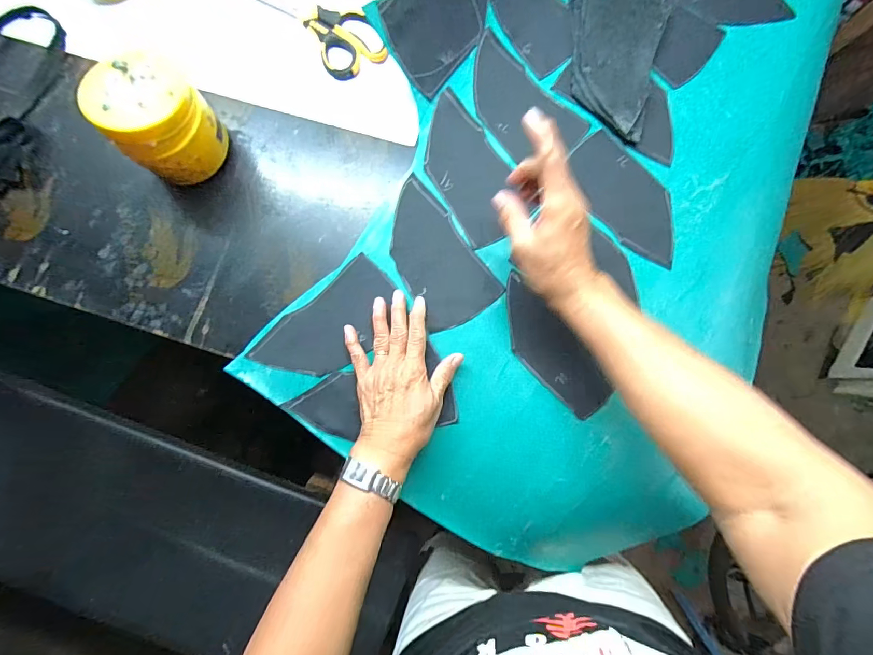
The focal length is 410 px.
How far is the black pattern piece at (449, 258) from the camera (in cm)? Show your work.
Edges: (403, 186), (492, 303)
True size ≈ 16.6 cm
Size in the image = √((492 - 403)² + (303 - 186)²) = 147 px
Distance from the camera = focal length × true size / size in the image = 410 × 16.6 / 147 = 46.3 cm
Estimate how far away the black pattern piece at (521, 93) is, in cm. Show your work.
Edges: (479, 46), (580, 141)
True size ≈ 16.2 cm
Size in the image = √((580 - 479)² + (141 - 46)²) = 139 px
Distance from the camera = focal length × true size / size in the image = 410 × 16.2 / 139 = 47.8 cm
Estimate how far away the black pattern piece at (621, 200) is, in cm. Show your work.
Edges: (571, 154), (672, 255)
True size ≈ 16.5 cm
Size in the image = √((672 - 571)² + (255 - 154)²) = 143 px
Distance from the camera = focal length × true size / size in the image = 410 × 16.5 / 143 = 47.3 cm
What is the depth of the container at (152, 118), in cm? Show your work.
Edges: (97, 63), (217, 172)
True size ≈ 16.1 cm
Size in the image = √((217 - 97)² + (172 - 63)²) = 162 px
Distance from the camera = focal length × true size / size in the image = 410 × 16.1 / 162 = 40.7 cm
